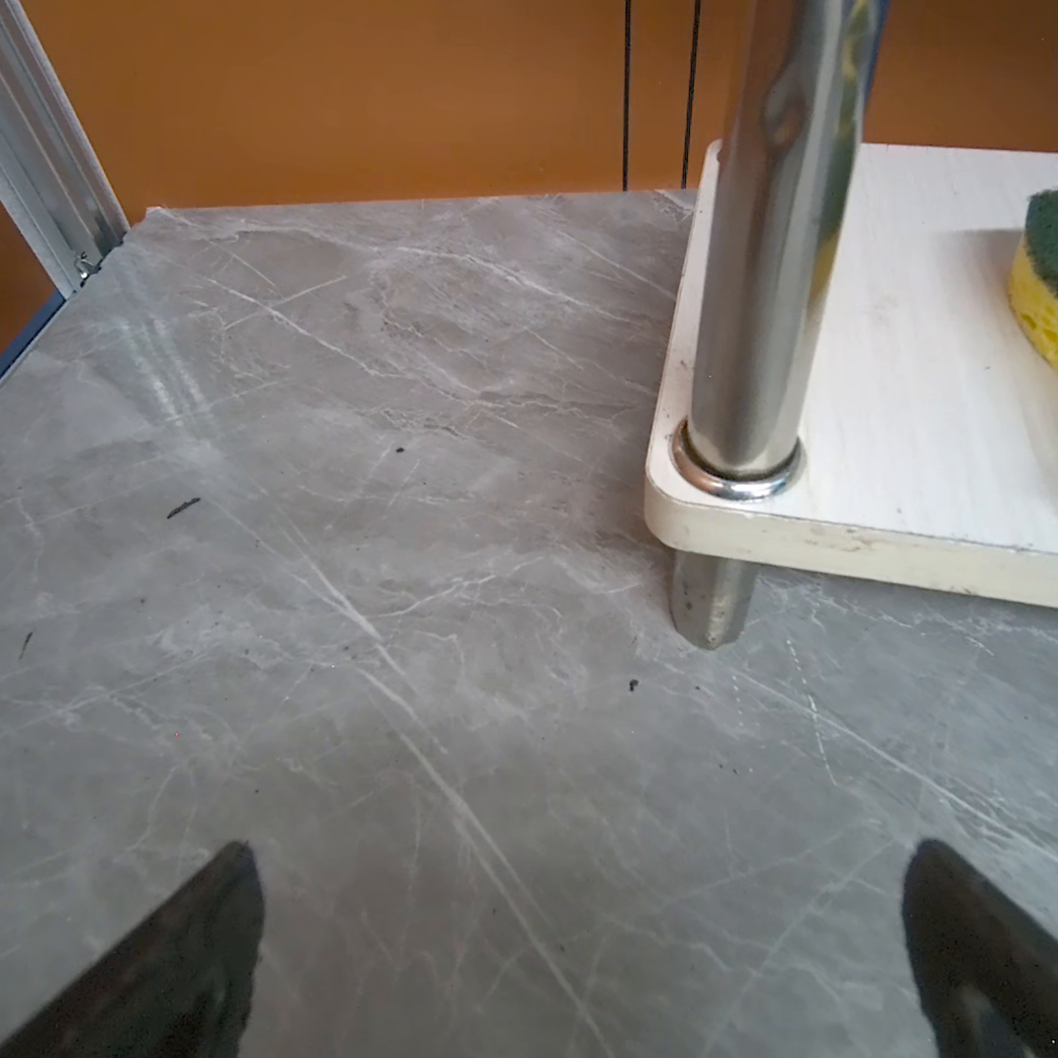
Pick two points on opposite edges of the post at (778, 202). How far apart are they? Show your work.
Actual span: about 2.1 cm
Edges: (716, 191), (843, 215)
Apparent span = sqrt((843 - 716)^2 + (215 - 191)^2) = 129 px
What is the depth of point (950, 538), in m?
0.139
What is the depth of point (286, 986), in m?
0.148
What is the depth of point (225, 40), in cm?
36.5
